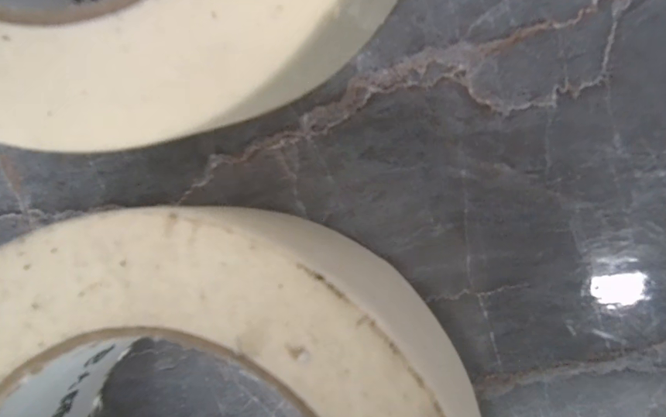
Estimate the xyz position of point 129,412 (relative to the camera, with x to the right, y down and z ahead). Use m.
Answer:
(-0.052, 0.051, 0.148)

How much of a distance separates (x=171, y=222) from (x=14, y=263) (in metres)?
0.029

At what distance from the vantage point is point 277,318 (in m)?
0.083

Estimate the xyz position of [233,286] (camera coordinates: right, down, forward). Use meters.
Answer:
(-0.014, 0.011, 0.085)

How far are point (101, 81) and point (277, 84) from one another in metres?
0.026

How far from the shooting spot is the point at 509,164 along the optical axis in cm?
10.8

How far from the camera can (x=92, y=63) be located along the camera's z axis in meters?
0.088

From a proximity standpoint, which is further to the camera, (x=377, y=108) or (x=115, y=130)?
(x=377, y=108)

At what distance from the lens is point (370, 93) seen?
0.369 feet

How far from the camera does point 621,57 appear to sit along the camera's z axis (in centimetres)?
9.8

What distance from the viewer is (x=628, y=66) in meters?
0.098

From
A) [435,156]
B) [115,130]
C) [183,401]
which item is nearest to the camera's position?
[115,130]

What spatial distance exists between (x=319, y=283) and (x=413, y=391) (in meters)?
0.021

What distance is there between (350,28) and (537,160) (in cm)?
4.7

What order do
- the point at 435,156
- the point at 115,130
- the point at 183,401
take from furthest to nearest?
the point at 183,401, the point at 435,156, the point at 115,130

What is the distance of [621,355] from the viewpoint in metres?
0.110

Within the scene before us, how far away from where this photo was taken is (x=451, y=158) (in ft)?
0.364

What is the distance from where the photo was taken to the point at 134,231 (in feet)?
0.293

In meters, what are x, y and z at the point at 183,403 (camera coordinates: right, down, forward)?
(-0.037, 0.048, 0.144)

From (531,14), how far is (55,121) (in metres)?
0.086

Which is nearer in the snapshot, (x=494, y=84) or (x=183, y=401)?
(x=494, y=84)

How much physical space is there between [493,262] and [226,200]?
2.47 inches
